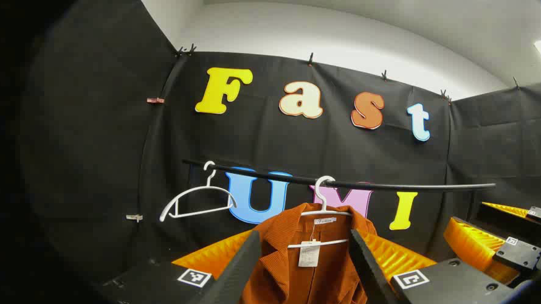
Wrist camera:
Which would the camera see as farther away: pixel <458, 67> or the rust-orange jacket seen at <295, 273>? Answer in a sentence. My answer is pixel <458, 67>.
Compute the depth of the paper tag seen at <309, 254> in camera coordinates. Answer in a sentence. The camera is 40.9 cm from the paper tag seen at <309, 254>.
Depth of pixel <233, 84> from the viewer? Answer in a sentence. Pixel <233, 84> sits about 103.9 cm away.
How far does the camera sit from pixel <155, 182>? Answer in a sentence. Its depth is about 95.7 cm.
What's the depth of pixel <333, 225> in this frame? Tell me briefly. 42.4 cm.
